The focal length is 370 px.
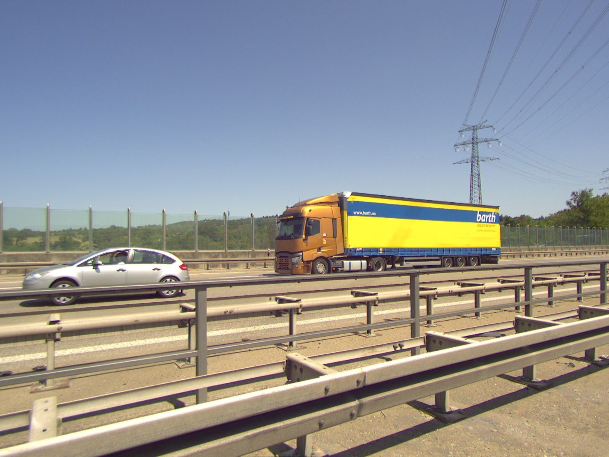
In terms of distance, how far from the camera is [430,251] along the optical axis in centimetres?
2253

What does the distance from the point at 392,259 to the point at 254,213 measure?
33.1 feet

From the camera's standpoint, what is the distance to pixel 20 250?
18.4 meters

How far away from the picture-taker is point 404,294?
6552mm

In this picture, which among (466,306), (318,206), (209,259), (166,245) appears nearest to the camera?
(466,306)

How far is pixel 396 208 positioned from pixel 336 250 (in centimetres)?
482

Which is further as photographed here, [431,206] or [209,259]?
[431,206]

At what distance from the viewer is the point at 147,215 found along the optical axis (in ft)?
72.3

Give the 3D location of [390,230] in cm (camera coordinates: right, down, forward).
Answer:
(470, 9, 2082)

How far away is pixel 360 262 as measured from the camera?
1973cm

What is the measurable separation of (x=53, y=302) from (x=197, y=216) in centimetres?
1469

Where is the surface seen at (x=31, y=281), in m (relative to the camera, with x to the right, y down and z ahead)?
(-11.19, 2.08, 14.81)

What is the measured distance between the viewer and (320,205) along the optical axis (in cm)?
2003

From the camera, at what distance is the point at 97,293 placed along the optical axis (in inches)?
427

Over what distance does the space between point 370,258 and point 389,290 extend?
13.9m

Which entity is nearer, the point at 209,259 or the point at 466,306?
the point at 466,306

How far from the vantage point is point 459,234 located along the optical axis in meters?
24.2

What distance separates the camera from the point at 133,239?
21.4 metres

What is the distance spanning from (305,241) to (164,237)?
9.05 meters

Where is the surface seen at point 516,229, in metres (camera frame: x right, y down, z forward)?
(24.54, 0.09, 44.75)

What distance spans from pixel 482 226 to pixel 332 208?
12.5 metres

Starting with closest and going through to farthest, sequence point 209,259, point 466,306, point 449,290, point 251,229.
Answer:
point 449,290, point 466,306, point 209,259, point 251,229
